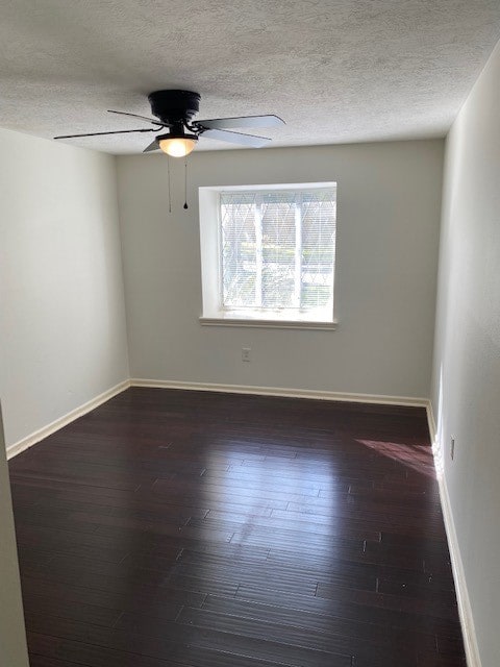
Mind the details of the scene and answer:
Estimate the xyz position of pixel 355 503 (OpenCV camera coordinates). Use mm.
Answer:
(631, 1016, 2977)

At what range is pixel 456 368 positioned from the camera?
9.02 ft

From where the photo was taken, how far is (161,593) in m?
2.27

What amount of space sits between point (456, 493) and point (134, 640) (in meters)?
1.66

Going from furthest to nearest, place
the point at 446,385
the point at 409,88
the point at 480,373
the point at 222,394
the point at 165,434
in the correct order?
1. the point at 222,394
2. the point at 165,434
3. the point at 446,385
4. the point at 409,88
5. the point at 480,373

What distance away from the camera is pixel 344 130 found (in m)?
3.75

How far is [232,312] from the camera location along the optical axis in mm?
5254

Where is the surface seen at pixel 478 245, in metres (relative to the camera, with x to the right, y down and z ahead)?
(1.02, -0.39, 2.22)

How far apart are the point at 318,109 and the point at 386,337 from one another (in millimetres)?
2239

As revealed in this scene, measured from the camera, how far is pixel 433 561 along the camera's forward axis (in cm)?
246

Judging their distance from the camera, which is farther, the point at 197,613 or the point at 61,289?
the point at 61,289

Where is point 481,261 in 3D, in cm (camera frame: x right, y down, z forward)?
(98, -31, 211)

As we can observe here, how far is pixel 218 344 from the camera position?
507cm

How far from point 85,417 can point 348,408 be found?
238cm

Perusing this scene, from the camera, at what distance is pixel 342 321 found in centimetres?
467

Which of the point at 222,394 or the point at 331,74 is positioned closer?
the point at 331,74

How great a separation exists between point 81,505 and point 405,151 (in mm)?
3697

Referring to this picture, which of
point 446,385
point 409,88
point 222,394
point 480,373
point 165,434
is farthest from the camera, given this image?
point 222,394

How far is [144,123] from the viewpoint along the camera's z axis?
11.1 feet

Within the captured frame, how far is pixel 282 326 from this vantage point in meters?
4.84

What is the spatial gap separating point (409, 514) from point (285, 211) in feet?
10.0

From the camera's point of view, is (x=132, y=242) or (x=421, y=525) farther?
(x=132, y=242)

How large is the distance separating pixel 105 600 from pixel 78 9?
234 cm
